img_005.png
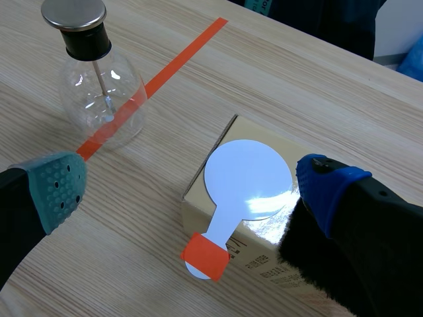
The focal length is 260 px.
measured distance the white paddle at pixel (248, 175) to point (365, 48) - 53.0 centimetres
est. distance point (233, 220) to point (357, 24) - 55.5 centimetres
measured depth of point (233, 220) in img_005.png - 18.7 centimetres
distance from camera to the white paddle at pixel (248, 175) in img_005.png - 20.6 centimetres
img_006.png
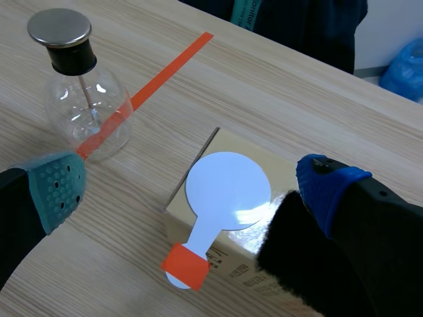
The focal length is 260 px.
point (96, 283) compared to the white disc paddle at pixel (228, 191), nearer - The white disc paddle at pixel (228, 191)
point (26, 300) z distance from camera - 24.1 centimetres
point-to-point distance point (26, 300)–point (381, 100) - 56.9 centimetres
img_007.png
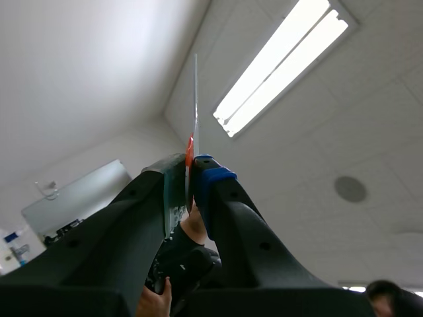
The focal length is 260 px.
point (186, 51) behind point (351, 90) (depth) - 65.0 centimetres
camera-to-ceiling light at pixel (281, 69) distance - 146.1 centimetres
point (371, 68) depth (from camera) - 114.8 centimetres
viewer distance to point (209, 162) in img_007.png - 11.6 centimetres
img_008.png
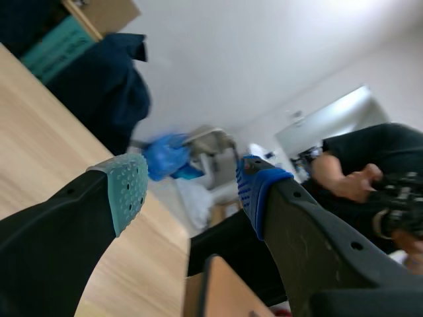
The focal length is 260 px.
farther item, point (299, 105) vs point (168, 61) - Point (299, 105)
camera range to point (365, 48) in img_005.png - 56.0 centimetres
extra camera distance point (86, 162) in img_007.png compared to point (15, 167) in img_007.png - 47.5 centimetres
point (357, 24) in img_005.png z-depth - 53.5 centimetres
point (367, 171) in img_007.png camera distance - 141.6 centimetres
